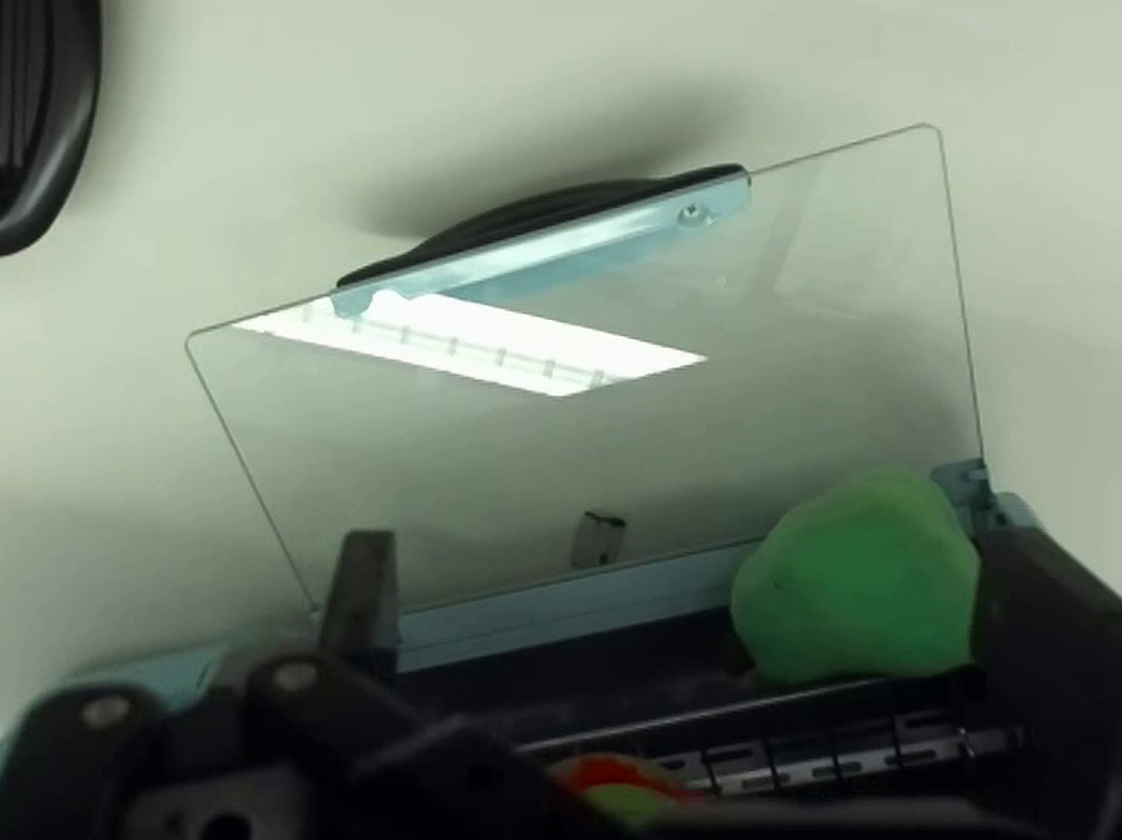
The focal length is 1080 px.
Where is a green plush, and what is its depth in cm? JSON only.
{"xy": [857, 581], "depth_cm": 32.3}
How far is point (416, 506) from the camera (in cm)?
43.7
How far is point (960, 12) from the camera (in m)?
0.33
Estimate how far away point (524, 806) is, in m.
0.09
